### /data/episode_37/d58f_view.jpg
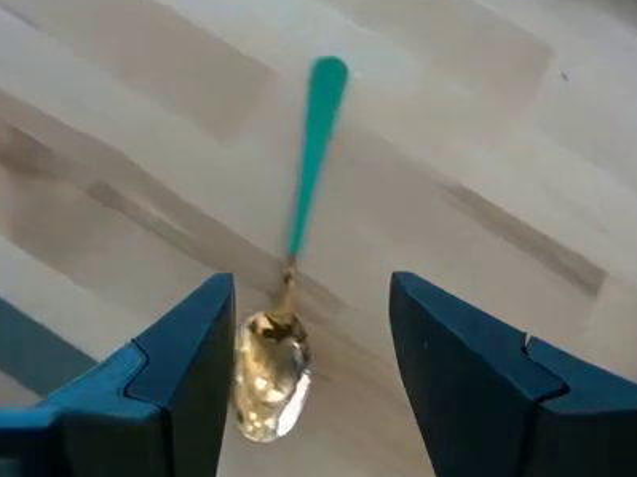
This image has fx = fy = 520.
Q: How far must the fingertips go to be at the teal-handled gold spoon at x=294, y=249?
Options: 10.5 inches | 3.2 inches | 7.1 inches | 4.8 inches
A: 4.8 inches
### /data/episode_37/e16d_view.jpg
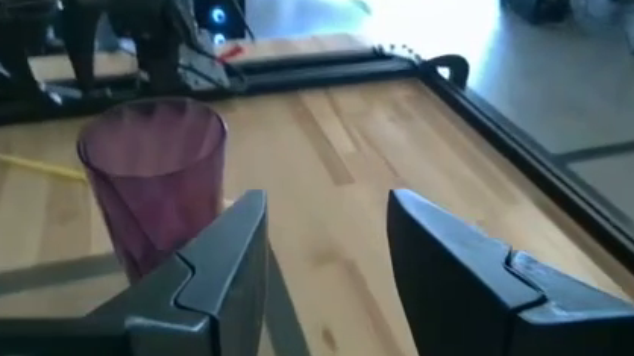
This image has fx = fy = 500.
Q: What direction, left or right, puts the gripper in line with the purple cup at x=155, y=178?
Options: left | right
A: left
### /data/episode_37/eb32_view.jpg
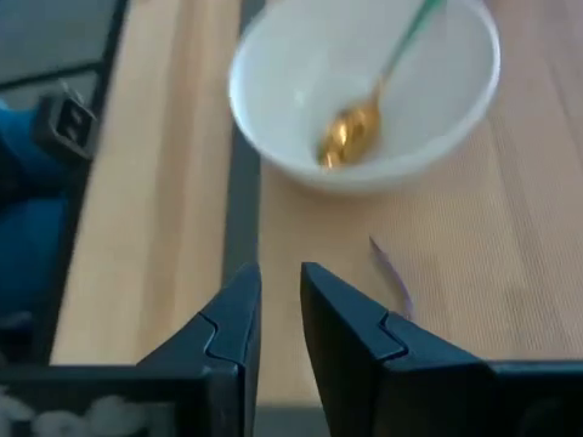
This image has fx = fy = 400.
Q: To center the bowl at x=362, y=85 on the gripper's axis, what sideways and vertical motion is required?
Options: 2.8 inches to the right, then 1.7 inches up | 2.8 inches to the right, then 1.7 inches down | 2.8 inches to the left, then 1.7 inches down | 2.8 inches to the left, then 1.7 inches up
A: 2.8 inches to the right, then 1.7 inches up
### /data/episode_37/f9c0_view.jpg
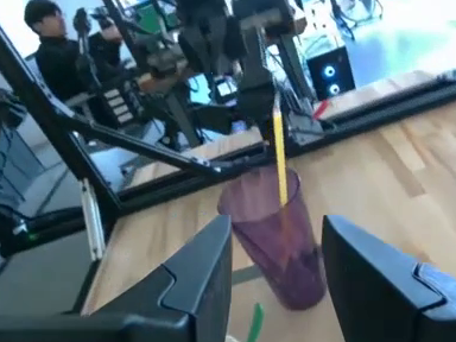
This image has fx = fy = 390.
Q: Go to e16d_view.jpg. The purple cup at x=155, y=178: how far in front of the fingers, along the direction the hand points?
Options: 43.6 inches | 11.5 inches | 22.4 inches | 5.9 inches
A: 5.9 inches
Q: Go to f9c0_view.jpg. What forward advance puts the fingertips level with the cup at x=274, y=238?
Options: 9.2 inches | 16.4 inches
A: 9.2 inches
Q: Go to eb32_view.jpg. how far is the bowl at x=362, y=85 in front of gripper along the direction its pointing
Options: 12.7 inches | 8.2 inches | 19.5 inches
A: 8.2 inches
